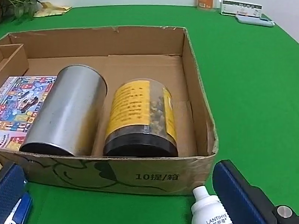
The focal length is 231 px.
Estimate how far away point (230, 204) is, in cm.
8.3
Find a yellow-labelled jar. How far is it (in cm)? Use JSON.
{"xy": [141, 114], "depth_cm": 25.0}
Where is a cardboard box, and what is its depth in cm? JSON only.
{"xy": [128, 176], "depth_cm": 23.5}
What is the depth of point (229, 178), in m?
0.087
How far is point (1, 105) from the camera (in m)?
0.357
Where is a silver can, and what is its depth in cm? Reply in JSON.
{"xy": [66, 114], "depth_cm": 27.1}
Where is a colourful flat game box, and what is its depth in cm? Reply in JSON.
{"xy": [12, 110], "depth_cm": 34.6}
